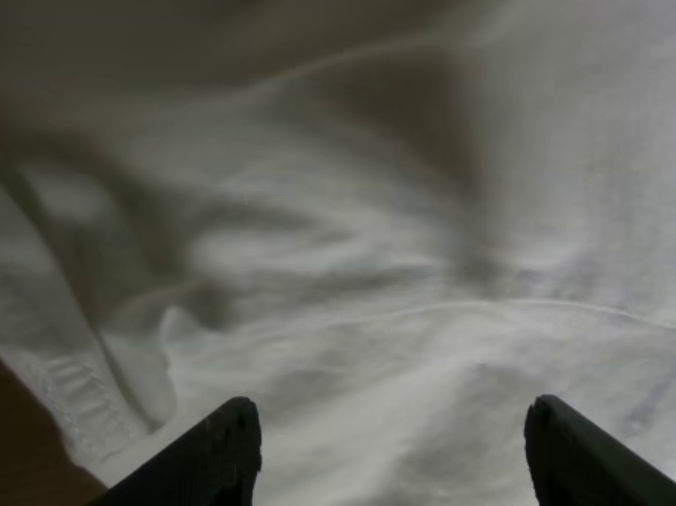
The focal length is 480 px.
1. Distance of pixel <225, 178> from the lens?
9.2 cm
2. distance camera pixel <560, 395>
13.2 cm
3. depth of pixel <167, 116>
8.6 cm
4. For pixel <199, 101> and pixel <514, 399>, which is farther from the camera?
Pixel <514, 399>
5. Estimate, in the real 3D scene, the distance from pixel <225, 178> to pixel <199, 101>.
1.4 cm
